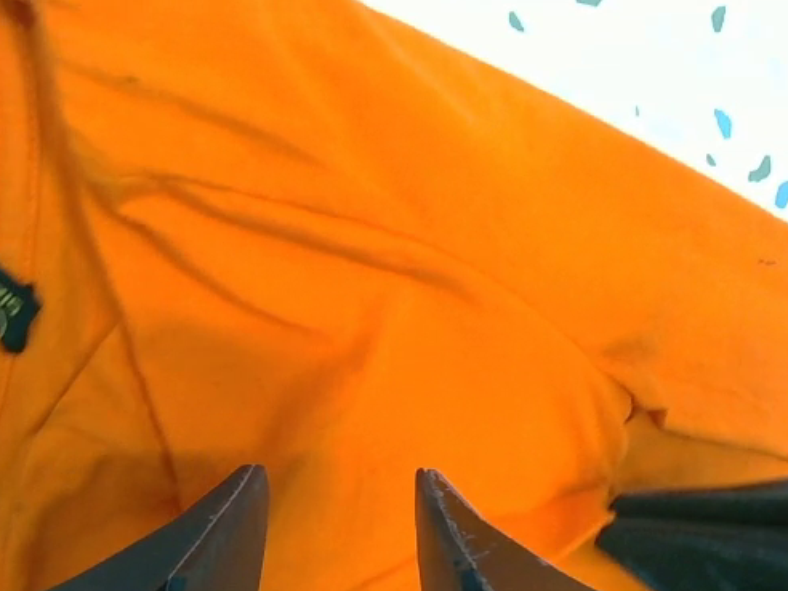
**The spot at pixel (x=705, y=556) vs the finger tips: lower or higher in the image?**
lower

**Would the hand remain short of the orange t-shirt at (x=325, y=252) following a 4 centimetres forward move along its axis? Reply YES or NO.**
YES

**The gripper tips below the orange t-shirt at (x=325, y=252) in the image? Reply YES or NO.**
YES

